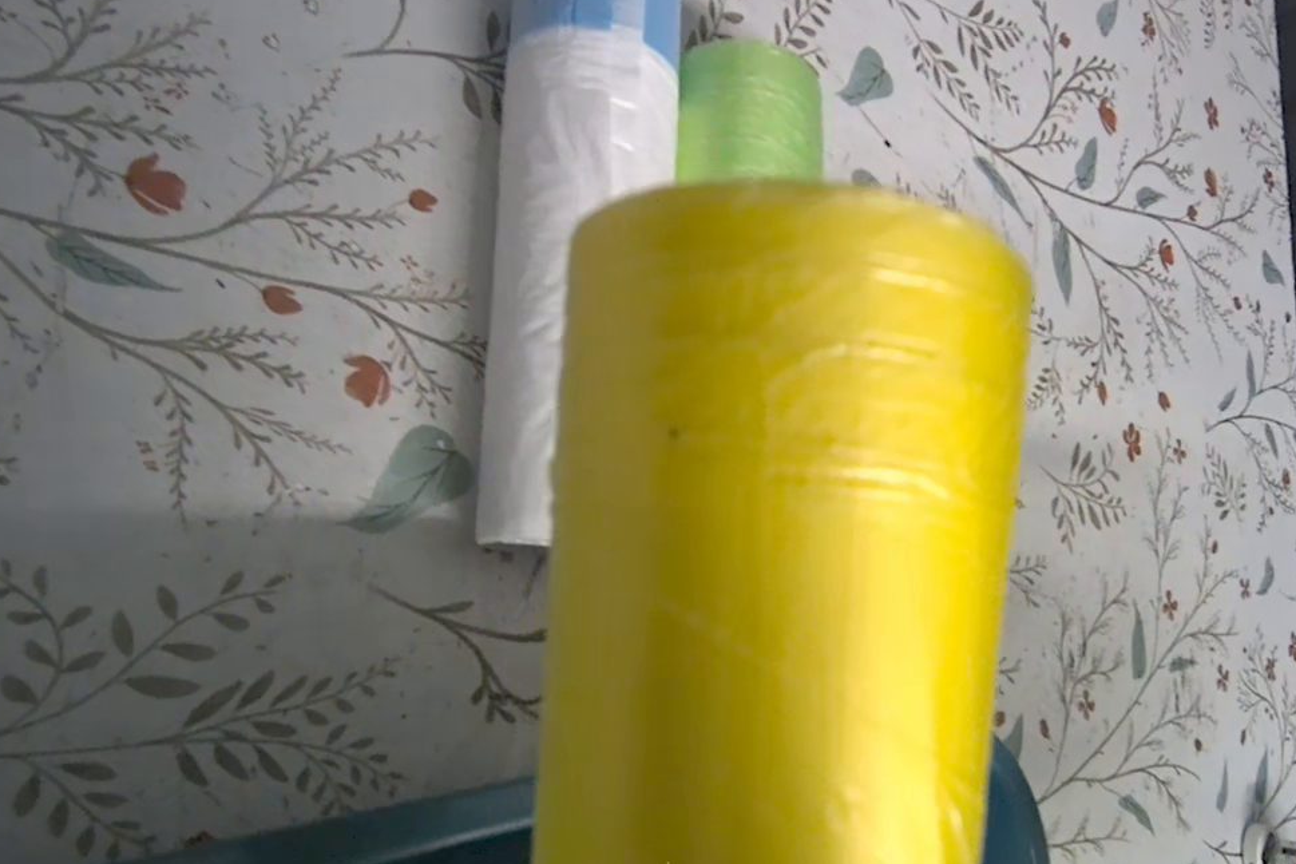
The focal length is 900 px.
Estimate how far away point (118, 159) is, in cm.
18.7
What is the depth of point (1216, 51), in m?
0.520
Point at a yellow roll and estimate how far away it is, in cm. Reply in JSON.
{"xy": [797, 329], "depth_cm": 6.6}
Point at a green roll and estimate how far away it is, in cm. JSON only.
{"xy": [745, 90], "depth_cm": 23.7}
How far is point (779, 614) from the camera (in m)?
0.065
